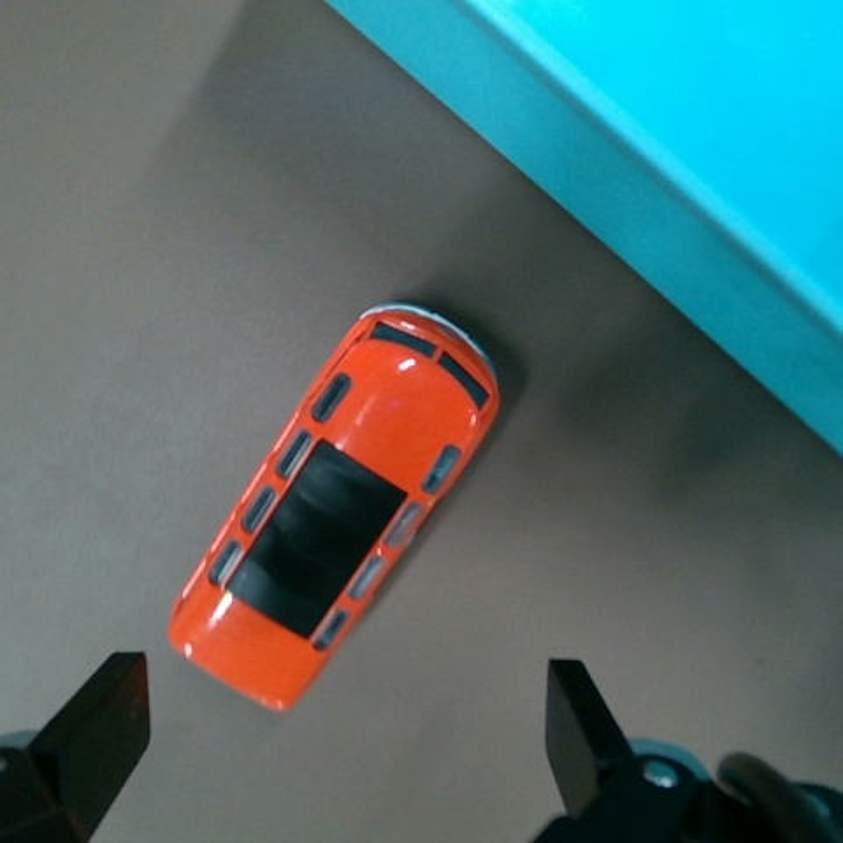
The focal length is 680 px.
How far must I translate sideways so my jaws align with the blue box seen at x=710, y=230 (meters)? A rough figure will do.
0.07 m right.

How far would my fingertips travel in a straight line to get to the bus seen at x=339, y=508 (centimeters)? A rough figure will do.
4 cm.

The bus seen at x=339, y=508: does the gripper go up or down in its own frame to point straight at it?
Up.

